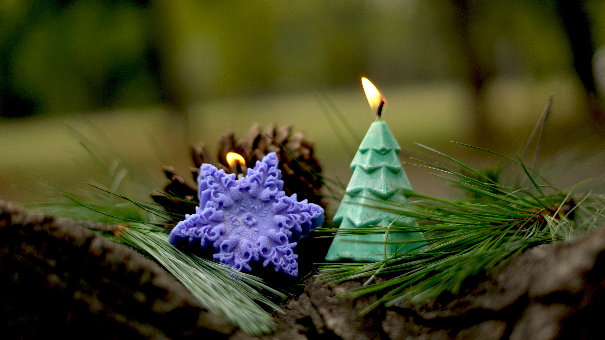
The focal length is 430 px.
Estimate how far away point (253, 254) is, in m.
0.203
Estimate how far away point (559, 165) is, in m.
0.275
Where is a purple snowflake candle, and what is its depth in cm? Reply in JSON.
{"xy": [248, 218], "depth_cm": 21.2}
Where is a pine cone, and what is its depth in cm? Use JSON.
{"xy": [251, 153], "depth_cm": 25.7}
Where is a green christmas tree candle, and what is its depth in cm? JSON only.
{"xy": [372, 192], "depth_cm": 21.8}
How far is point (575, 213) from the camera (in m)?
0.200
